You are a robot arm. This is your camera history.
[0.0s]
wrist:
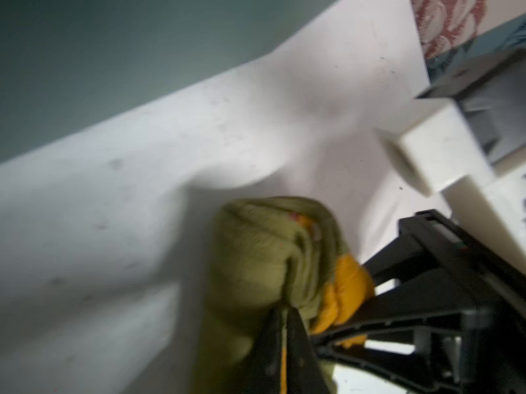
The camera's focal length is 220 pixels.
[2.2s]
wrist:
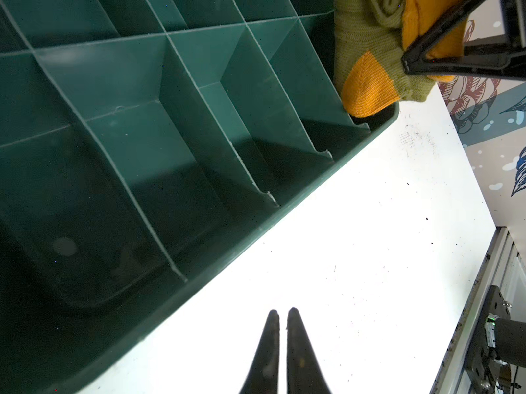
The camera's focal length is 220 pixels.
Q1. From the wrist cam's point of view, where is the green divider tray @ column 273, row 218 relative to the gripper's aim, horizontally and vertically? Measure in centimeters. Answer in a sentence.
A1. Aiming the tool tip at the green divider tray @ column 273, row 218 without moving forward requires 0.4 centimetres to the left and 2.4 centimetres up.

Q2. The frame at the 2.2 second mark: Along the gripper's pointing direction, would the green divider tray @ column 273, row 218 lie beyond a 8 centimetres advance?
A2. No.

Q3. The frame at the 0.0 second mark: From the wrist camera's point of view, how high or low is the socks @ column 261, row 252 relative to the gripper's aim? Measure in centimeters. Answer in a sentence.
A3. From the hand camera's perspective, the socks @ column 261, row 252 is offset from the gripper centerline by 3.0 centimetres up.

